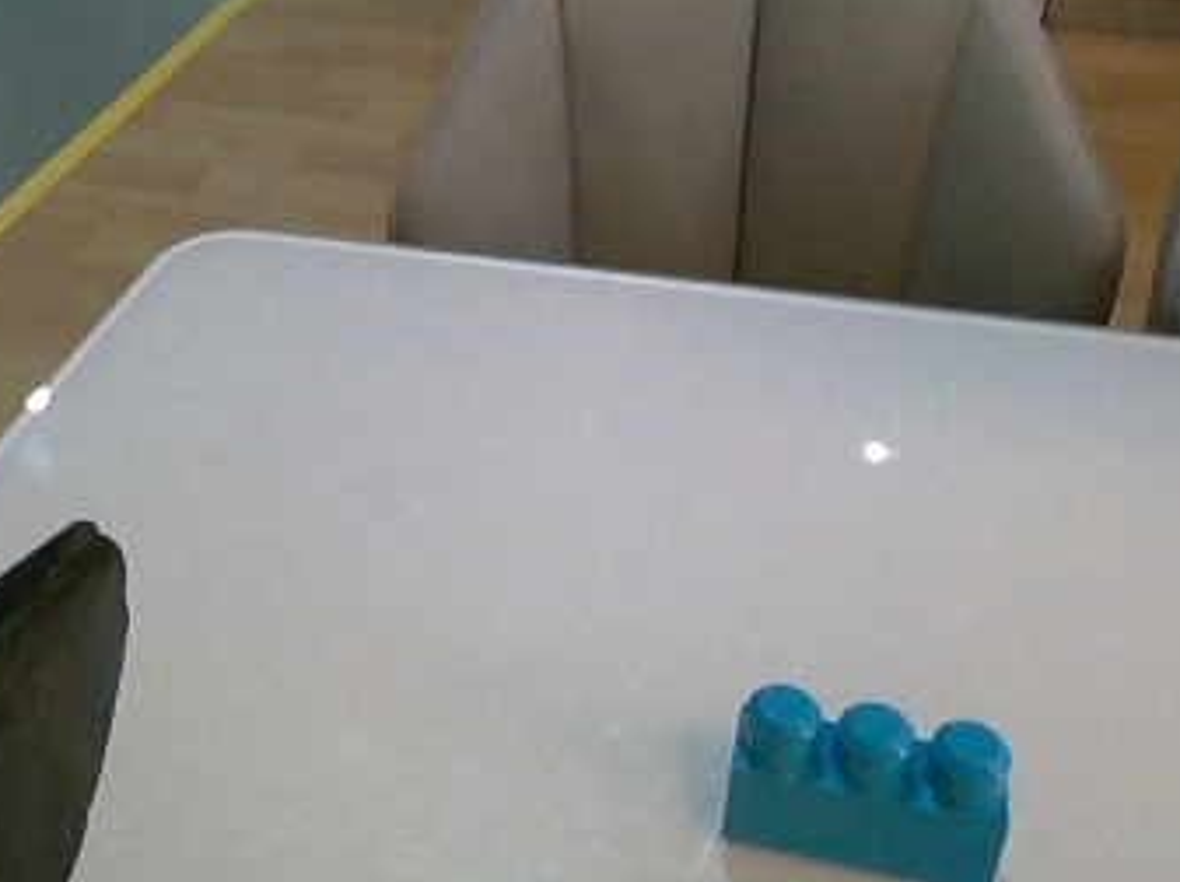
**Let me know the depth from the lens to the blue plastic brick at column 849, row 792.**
46.5 cm

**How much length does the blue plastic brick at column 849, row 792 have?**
9.0 cm

